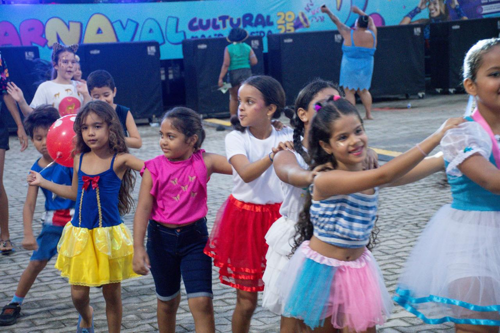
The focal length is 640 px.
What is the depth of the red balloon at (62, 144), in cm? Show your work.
Opposite edges: (66, 115), (63, 166)
Actual size ≈ 32.7 cm
Size in pixels = sqrt((66 - 63)^2 + (166 - 115)^2) = 51 px
Distance from the camera = focal length * actual size / size in pixels = 640 * 32.7 / 51 = 410.4 cm
